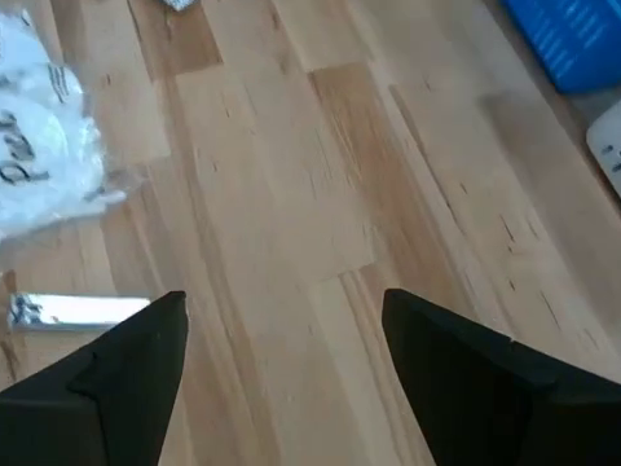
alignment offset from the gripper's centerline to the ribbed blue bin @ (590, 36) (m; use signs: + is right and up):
0.162, 0.075
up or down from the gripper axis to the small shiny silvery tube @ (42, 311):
down
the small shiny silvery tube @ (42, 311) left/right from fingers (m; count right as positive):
-0.104
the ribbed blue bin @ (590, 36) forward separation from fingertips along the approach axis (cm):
14.0
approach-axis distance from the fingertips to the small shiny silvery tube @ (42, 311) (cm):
6.4
